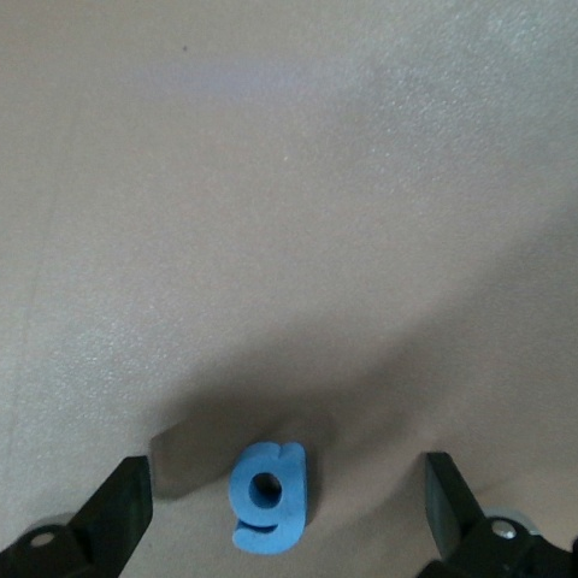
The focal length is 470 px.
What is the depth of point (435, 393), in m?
0.146
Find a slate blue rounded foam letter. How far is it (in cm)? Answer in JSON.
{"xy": [272, 517], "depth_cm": 14.4}
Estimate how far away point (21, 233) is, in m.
0.147
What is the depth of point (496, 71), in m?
0.135
